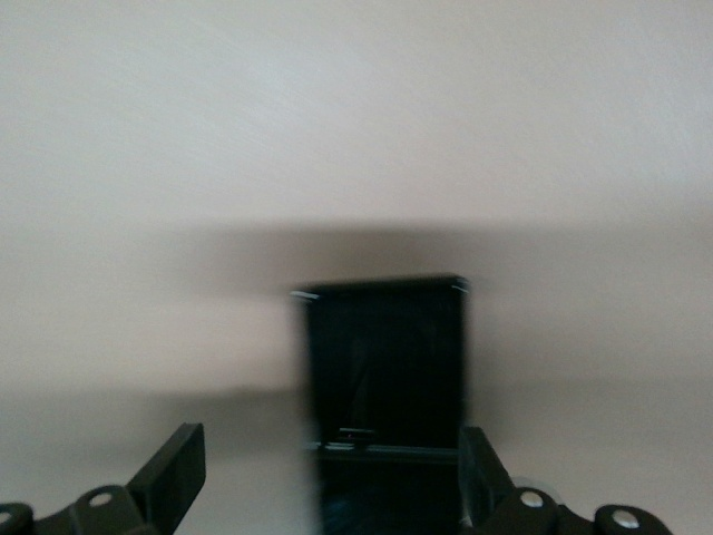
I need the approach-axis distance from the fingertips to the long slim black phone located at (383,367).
0.7 cm.
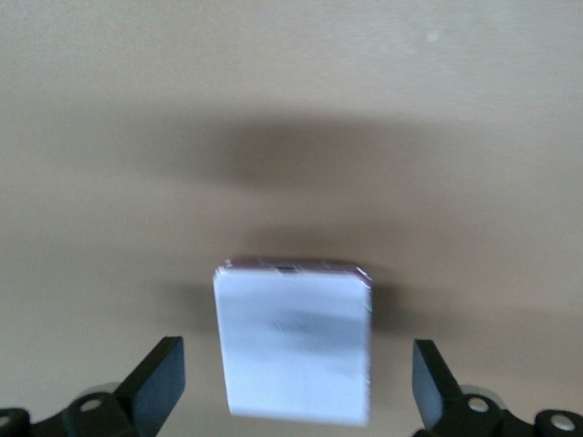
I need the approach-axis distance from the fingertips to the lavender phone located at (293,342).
2.0 cm.
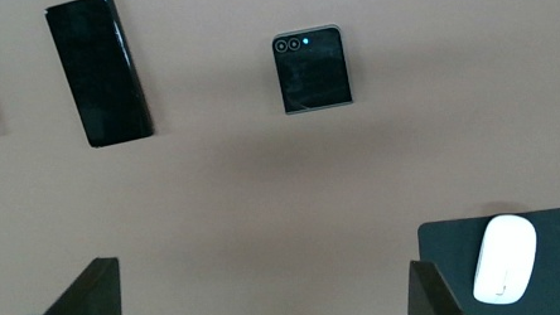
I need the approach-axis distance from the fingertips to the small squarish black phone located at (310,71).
34.5 cm.
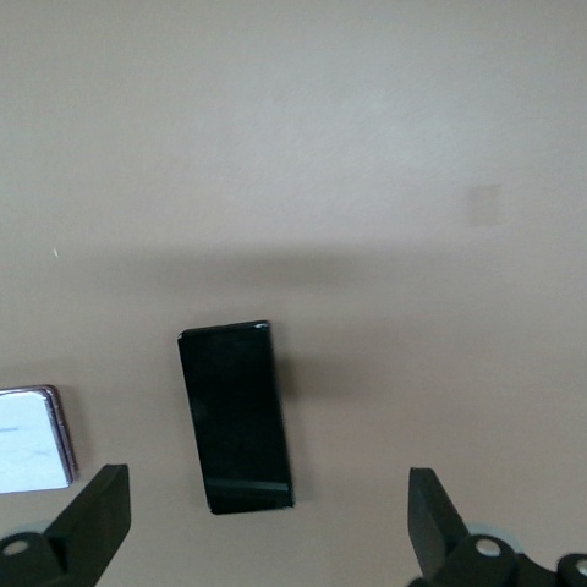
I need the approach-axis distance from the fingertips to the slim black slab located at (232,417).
20.6 cm.
